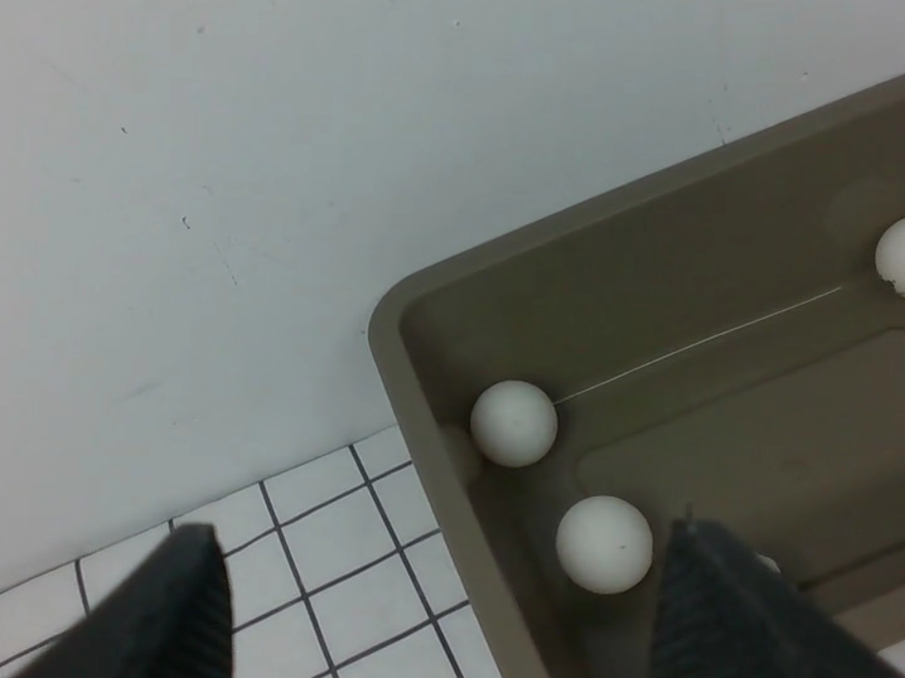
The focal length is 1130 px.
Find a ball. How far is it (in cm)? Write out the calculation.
Pixel: (605, 536)
Edges: (604, 495), (604, 594)
Apparent span = 594 - 495 = 99 px
True span: about 3.9 cm
Depth = focal length * true span / apparent span = 1130 * 3.9 / 99 = 44.5 cm
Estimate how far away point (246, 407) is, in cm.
52.2
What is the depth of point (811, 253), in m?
0.536
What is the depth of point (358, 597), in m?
0.503
